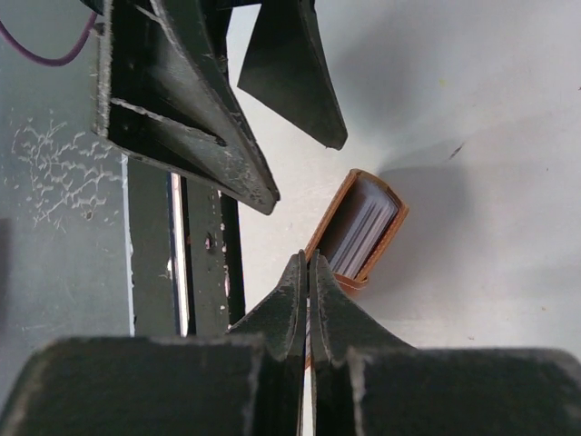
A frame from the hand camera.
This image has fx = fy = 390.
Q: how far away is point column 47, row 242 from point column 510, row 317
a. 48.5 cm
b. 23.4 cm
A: a.
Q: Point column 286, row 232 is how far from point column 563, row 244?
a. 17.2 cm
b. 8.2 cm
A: a.
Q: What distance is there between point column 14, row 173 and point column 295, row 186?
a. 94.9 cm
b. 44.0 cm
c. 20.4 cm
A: b.
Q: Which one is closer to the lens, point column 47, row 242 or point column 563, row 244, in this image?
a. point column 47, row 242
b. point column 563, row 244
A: b.
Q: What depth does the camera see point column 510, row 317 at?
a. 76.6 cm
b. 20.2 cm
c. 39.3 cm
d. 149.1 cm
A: b.
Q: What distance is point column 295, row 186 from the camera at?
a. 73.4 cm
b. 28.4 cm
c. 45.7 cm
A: b.
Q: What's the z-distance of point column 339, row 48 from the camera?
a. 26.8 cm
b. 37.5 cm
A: a.
